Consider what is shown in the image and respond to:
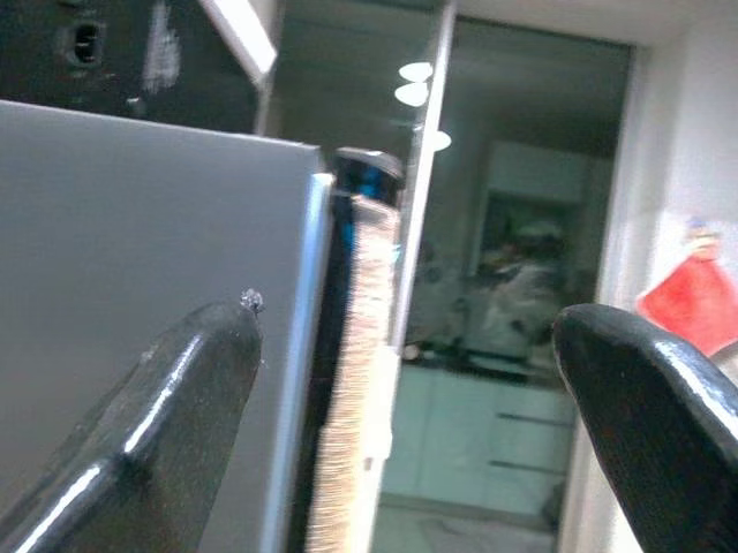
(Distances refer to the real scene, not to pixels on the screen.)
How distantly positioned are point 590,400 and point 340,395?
0.540 ft

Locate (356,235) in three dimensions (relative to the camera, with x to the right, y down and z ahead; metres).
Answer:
(-0.008, -0.020, 0.235)

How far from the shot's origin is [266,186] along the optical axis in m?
0.219

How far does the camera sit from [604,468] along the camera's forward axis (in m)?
0.081

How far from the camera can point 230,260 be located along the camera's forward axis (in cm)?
21.9

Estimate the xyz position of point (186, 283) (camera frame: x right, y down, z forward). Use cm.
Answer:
(-8.6, 0.4, 21.7)

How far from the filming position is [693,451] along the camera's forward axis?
0.061m

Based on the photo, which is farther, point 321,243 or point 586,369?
point 321,243

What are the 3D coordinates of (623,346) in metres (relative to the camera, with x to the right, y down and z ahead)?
(0.041, 0.012, 0.075)

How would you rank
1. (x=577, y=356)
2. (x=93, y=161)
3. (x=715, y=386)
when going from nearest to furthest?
1. (x=715, y=386)
2. (x=577, y=356)
3. (x=93, y=161)

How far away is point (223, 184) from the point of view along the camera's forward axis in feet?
0.714

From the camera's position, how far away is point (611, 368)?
0.077m

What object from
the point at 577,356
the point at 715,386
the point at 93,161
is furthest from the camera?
the point at 93,161

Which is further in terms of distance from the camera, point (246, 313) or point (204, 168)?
point (204, 168)

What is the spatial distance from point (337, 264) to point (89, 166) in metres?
0.122

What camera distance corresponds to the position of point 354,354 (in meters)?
0.241

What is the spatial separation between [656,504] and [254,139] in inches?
8.00

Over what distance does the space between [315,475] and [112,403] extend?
18.2 cm

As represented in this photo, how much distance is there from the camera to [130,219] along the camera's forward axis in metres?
0.215

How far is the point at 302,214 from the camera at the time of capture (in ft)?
0.726

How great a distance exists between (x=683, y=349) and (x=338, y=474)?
201 mm

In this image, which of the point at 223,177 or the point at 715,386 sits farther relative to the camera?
the point at 223,177

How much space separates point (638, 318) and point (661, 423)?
0.022 metres
